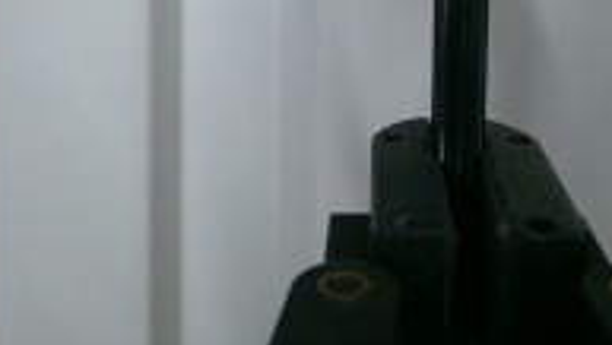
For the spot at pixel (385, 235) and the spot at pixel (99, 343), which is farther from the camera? The spot at pixel (99, 343).
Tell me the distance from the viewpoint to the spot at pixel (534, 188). Around 3.3 inches.
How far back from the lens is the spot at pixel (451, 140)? Around 3.5 inches.
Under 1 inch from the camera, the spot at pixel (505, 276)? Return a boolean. False
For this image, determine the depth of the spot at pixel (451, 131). Around 3.5 inches.
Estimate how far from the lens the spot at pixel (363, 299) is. Around 2.7 inches.
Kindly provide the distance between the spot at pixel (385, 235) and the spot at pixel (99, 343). Around 5.0 inches.
